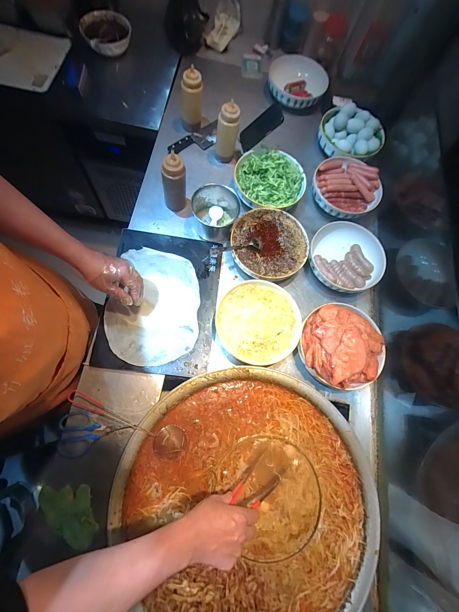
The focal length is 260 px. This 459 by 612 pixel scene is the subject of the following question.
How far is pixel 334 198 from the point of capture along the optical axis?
89.5 cm

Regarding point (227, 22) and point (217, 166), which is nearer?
point (217, 166)

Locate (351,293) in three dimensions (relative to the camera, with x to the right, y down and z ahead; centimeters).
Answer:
(36.7, -3.6, 81.9)

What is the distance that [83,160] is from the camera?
1095 mm

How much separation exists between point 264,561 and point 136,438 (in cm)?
37.5

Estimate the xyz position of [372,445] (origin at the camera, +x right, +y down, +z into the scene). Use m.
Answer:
(0.372, 0.365, 0.698)

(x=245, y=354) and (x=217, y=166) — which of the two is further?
(x=217, y=166)

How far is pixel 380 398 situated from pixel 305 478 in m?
0.306

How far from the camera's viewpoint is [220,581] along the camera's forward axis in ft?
1.642

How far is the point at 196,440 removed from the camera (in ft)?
1.973

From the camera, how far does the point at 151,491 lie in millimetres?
558

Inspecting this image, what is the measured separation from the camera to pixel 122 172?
1115 mm

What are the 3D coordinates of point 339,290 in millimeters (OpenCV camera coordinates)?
(321, -46, 789)

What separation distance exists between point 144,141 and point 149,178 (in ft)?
0.665

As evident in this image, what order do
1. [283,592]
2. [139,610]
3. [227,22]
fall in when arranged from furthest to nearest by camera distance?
[227,22] → [283,592] → [139,610]

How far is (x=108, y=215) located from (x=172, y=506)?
4.436ft

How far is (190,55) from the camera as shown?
1046 millimetres

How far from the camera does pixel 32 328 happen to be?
33.9cm

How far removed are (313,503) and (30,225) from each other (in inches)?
32.00

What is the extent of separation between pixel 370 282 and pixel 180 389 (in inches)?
24.34

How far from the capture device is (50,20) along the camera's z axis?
903mm

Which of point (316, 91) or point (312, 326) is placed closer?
point (312, 326)

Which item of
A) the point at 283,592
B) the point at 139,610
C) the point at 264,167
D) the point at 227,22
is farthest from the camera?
the point at 227,22
